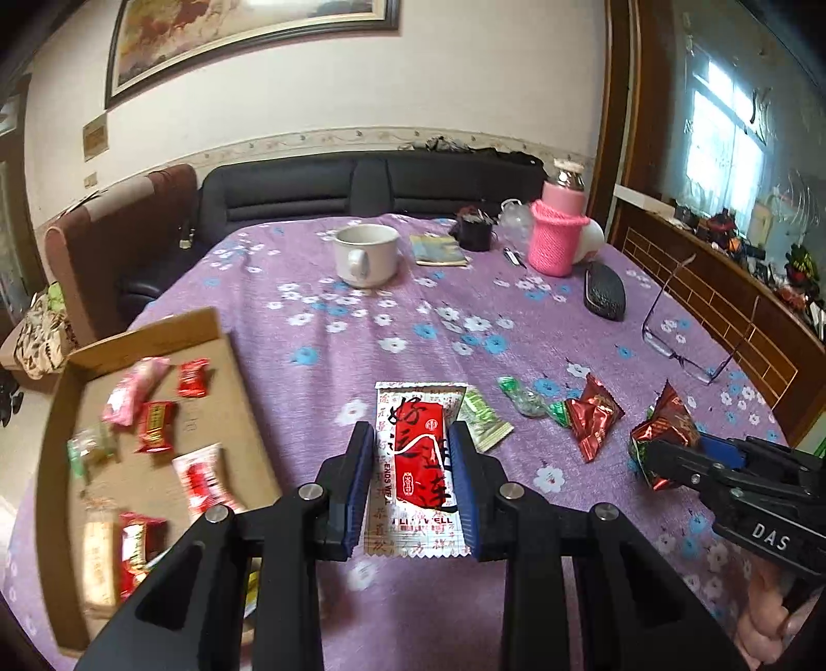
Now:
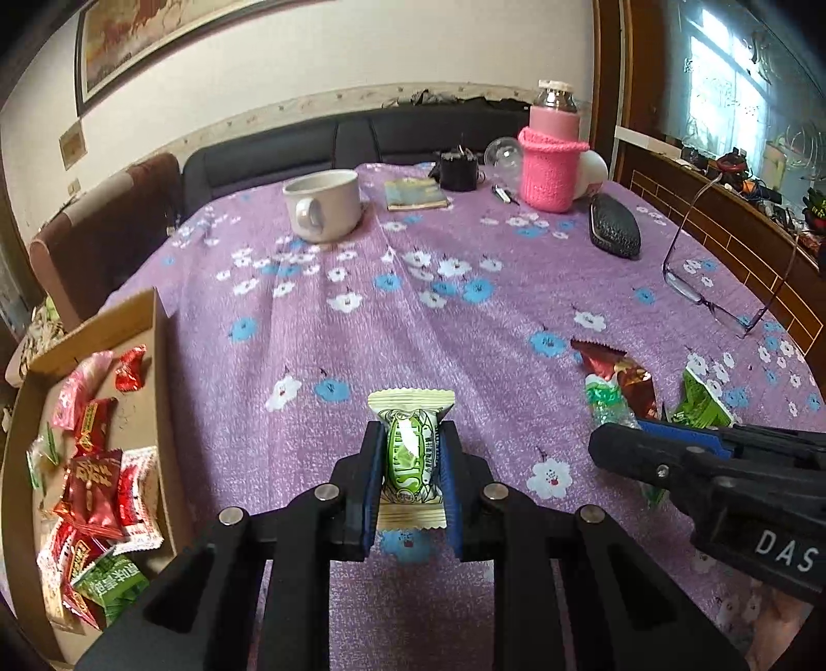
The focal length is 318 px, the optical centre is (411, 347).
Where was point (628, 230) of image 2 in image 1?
[615, 296]
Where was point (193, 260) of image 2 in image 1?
[240, 286]
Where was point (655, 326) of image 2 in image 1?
[631, 375]
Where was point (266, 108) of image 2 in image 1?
[288, 136]
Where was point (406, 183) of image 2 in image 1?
[429, 238]
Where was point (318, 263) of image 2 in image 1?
[364, 307]
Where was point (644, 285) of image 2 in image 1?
[625, 343]
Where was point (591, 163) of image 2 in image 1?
[591, 234]
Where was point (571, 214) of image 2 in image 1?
[570, 278]
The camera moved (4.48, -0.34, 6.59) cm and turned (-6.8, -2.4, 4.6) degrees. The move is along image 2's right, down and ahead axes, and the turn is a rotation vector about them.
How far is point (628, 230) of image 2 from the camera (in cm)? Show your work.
Same point in image 1: (615, 296)
Lens distortion: too large to triangulate
Depth ≈ 27.7 cm
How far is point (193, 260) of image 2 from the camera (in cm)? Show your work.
Same point in image 1: (240, 286)
Lens distortion: too large to triangulate
Depth ≈ 32.2 cm
